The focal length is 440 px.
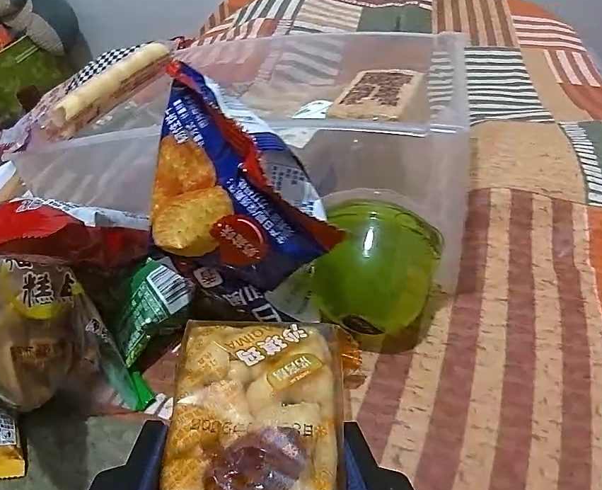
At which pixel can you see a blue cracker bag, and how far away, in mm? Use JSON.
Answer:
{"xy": [218, 200], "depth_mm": 125}

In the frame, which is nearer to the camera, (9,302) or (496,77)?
(9,302)

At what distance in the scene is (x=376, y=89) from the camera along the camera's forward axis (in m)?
0.218

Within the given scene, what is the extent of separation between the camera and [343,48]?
0.278m

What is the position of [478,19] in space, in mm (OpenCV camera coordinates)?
(271, -349, 561)

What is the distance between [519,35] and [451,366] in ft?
1.875

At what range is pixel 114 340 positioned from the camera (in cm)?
16.6

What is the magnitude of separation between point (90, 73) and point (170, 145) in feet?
3.588

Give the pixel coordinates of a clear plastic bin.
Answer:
[387, 143]

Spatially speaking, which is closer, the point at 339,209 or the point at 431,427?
the point at 431,427

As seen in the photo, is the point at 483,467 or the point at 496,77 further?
the point at 496,77

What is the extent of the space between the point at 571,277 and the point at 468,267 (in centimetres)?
5.2

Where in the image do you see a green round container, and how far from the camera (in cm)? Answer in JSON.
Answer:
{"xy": [373, 277], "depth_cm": 15.2}

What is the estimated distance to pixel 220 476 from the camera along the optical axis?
3.43 inches

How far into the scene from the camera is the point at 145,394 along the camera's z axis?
0.147m

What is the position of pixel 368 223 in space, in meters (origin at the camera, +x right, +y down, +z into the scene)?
(0.025, -0.008, 0.158)

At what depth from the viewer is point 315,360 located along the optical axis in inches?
4.56

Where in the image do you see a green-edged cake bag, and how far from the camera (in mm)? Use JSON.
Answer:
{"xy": [27, 327], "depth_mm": 126}

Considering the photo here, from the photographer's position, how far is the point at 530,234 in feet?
0.675

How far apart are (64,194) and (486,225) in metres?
0.235

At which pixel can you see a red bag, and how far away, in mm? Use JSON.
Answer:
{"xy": [41, 228], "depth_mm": 130}

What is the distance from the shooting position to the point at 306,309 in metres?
0.158
